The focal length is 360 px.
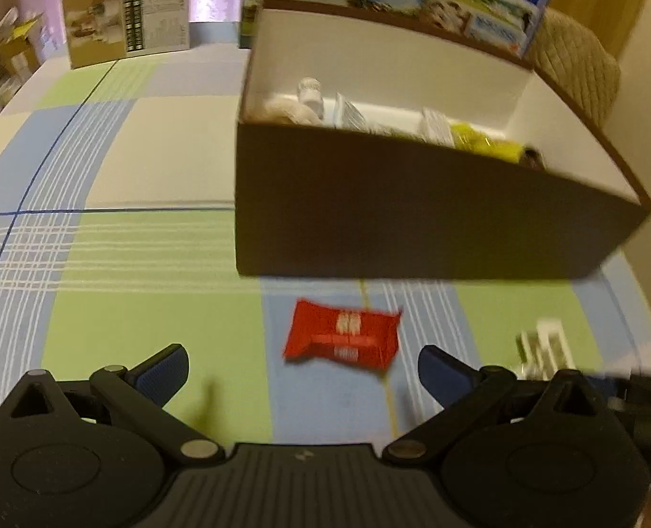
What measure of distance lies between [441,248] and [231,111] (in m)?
0.257

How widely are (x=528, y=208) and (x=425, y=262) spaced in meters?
0.080

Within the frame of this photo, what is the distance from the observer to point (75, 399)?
0.075 metres

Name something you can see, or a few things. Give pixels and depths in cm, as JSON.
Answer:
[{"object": "red snack packet", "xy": [342, 339], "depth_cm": 19.3}]

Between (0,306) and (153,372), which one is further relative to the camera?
(0,306)

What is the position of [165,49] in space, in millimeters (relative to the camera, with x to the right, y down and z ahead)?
(-222, -306, 401)

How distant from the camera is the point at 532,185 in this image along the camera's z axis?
17.8cm

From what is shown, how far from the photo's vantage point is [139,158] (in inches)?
10.98

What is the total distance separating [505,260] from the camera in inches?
9.71

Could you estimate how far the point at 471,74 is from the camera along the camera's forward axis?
358mm

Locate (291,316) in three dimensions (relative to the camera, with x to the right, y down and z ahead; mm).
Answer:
(-22, 33, 224)

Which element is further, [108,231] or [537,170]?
[108,231]

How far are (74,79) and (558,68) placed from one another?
0.911 m

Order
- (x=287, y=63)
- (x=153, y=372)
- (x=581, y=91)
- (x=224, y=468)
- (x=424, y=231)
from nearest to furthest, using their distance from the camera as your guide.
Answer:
(x=224, y=468) < (x=153, y=372) < (x=424, y=231) < (x=287, y=63) < (x=581, y=91)

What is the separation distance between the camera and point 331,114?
36.4 centimetres

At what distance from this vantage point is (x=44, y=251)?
0.208 metres

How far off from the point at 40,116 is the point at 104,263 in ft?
0.851

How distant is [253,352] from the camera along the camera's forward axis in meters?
0.205
